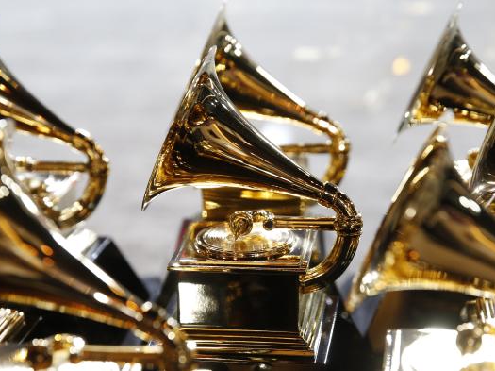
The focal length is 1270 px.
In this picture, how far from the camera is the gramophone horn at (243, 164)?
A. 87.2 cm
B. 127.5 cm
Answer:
A
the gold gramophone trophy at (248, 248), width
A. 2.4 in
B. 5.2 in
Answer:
B
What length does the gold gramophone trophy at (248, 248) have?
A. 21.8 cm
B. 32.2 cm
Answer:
A
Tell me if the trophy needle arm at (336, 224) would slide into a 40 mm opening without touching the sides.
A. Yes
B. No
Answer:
B
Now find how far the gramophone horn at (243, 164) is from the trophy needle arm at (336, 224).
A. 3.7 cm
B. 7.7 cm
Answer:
B
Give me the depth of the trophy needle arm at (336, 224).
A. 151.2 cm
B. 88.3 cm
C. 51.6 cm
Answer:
B
